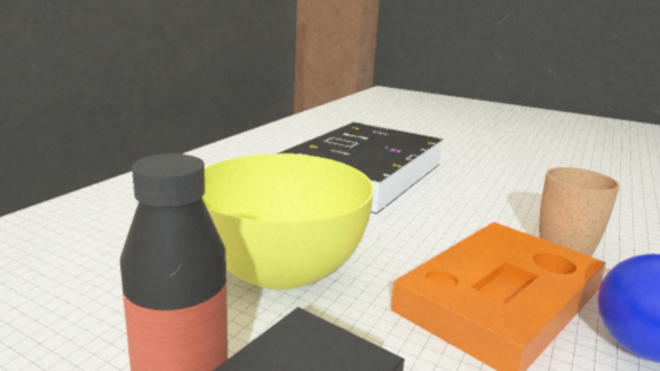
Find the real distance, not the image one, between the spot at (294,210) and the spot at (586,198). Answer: 23.9 cm.
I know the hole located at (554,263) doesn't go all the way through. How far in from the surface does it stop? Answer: 1.4 cm.
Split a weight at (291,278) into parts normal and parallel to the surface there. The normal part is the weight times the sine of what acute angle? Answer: 36 deg.
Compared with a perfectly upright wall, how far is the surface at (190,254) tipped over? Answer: 20 deg.
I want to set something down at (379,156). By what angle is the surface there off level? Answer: 0 deg.
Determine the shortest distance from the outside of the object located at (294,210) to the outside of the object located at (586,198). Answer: 15.8 cm.
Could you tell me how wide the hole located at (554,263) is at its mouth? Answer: 3.1 cm.
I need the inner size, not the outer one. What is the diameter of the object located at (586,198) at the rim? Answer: 5.2 cm.
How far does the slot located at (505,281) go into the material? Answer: 0.9 cm.
